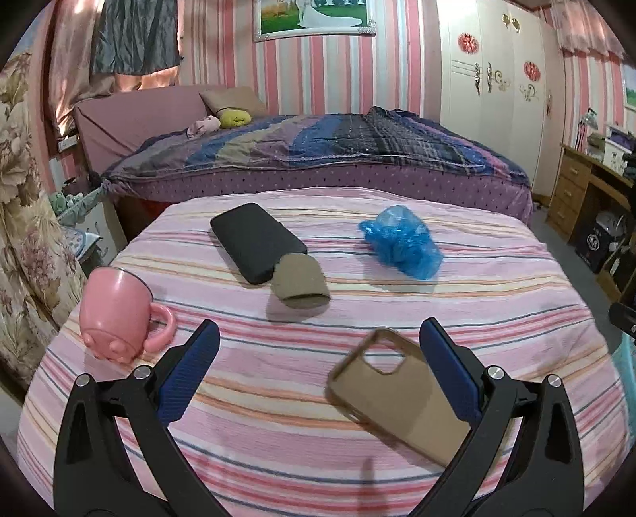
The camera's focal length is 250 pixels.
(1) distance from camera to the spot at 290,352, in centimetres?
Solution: Estimated at 19.0 centimetres.
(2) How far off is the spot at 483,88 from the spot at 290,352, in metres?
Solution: Around 2.484 metres, point to point.
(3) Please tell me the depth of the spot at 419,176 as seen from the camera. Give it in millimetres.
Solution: About 750 millimetres from the camera.
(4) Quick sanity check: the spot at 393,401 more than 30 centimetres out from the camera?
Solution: Nope.
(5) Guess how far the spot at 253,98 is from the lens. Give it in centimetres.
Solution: 226.8 centimetres, roughly.
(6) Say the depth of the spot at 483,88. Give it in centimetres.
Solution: Somewhere near 143.7 centimetres.
